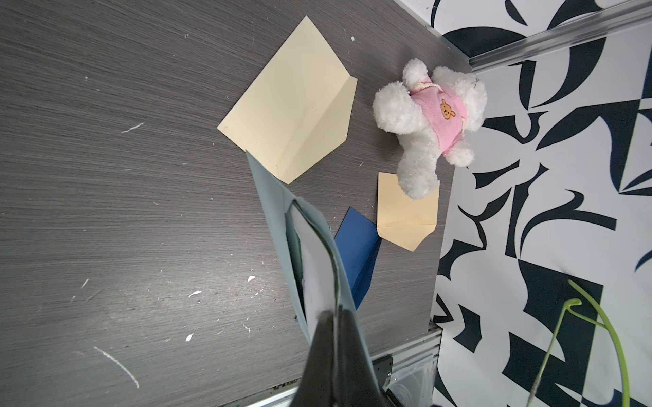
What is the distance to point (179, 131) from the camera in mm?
286

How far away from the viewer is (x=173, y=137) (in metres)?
0.28

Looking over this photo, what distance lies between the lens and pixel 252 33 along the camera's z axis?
31.9 centimetres

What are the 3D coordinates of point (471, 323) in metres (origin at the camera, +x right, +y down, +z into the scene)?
(0.381, 0.328, 0.623)

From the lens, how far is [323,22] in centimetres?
37.6

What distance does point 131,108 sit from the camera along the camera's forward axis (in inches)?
10.18

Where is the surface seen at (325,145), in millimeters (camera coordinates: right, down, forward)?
(-11, -77, 370)

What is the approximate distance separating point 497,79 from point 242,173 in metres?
0.71

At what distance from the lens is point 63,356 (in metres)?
0.25

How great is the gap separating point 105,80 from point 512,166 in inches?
30.74

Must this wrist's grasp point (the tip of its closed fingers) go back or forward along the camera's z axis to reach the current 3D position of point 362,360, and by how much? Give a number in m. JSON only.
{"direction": "back", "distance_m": 0.028}

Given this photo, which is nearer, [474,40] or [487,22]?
[487,22]

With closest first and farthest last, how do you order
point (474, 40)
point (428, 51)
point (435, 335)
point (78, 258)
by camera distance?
point (78, 258) → point (428, 51) → point (474, 40) → point (435, 335)

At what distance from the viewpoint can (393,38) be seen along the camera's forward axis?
0.46 metres

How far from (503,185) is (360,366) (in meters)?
0.69

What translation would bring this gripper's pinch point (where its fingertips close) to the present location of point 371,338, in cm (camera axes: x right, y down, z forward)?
(9.1, 26.0, 43.1)

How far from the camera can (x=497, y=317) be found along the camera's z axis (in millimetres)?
574

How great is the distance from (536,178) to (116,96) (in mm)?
779

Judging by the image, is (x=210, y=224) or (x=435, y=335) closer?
(x=210, y=224)

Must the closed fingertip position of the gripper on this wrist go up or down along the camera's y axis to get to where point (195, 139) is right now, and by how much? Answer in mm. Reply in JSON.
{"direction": "up", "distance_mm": 119}

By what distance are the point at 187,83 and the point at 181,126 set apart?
0.166ft

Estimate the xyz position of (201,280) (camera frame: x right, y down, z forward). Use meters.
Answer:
(-0.183, 0.113, 0.320)

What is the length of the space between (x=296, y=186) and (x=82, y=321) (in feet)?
0.97

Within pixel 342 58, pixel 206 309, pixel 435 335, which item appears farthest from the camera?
pixel 435 335

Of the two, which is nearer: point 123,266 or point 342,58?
point 123,266

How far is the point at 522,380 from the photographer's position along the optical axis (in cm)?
52.3

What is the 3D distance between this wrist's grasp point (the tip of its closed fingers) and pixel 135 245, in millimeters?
299
